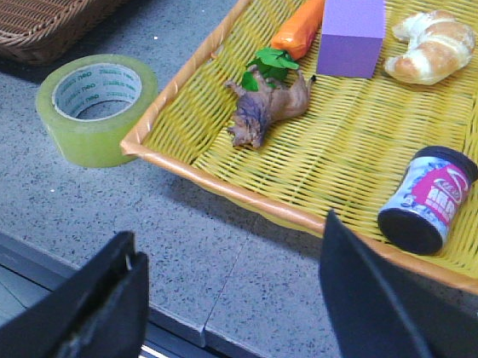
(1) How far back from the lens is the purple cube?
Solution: 427 millimeters.
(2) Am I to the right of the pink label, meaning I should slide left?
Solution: Nope.
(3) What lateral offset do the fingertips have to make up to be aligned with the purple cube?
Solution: Right: 127 millimeters.
